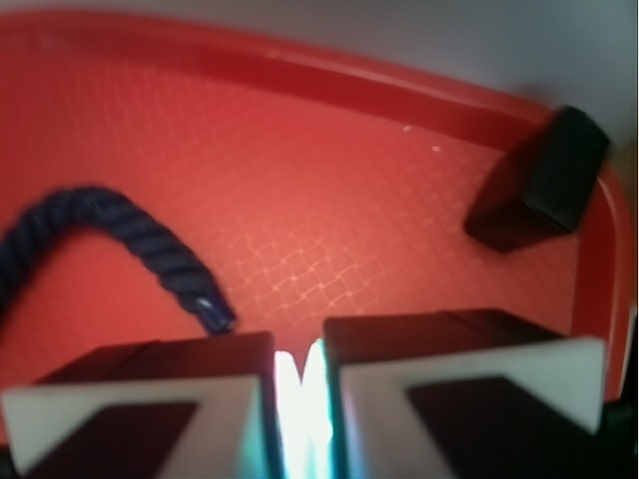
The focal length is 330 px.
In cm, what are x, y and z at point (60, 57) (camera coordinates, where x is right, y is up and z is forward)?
(-12.7, 9.8, 15.8)

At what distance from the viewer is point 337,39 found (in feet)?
0.451

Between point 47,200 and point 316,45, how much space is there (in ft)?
0.433

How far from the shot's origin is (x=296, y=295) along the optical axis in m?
0.135

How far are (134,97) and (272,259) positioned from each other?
0.104m

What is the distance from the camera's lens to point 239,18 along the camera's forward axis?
140mm

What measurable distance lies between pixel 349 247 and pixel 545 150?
78 millimetres

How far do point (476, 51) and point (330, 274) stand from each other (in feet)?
0.350

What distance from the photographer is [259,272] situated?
0.137m

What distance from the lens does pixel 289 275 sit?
0.137 metres

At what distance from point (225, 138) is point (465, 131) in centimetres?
10.9

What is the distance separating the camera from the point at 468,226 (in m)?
0.137

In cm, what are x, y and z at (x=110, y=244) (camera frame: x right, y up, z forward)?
(-8.3, 0.0, 13.8)

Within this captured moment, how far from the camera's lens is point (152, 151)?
0.147m

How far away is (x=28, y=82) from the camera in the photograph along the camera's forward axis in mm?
155

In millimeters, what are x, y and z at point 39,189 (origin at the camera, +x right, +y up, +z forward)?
(-122, 25, 144)

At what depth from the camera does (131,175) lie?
0.476 feet

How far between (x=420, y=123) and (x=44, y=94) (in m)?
0.186
